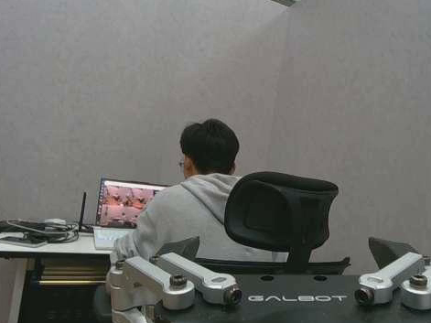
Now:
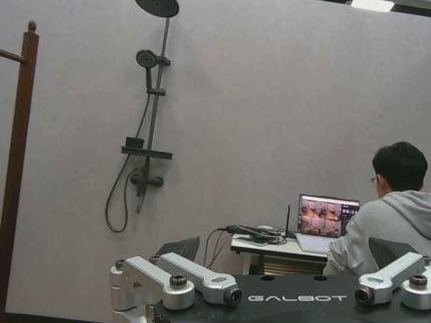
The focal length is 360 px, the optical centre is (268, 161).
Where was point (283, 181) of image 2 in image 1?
[82, 163]
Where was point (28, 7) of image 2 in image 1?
out of view
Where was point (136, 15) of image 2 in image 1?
out of view
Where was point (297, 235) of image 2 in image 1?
[95, 229]
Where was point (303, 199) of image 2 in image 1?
[105, 184]
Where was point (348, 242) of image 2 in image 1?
[137, 239]
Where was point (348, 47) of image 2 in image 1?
[168, 10]
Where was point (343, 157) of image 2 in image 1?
[159, 137]
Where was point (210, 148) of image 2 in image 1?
out of view
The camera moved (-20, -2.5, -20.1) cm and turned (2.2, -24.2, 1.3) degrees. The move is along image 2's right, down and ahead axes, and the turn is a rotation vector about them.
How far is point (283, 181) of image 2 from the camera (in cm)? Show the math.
Same point in image 1: (82, 163)
Lens distortion: small
Corrected for the turn = (82, 163) rotated by (-2.2, 24.2, -1.3) degrees = (248, 178)
Parallax in x = 248 - 283 = -35 px
Pixels from centre = 248 - 268 = -20 px
Depth = (focal length × move right - pixels from centre × move ahead) / parallax = (360 × (-20) - (-20) × (-20.1)) / (-35) = (-7200 - 402) / (-35) = -7602 / (-35) = 217.2 cm
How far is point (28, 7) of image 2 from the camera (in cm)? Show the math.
Same point in image 1: out of view, so can't triangulate
Depth by eye ≈ 209.9 cm
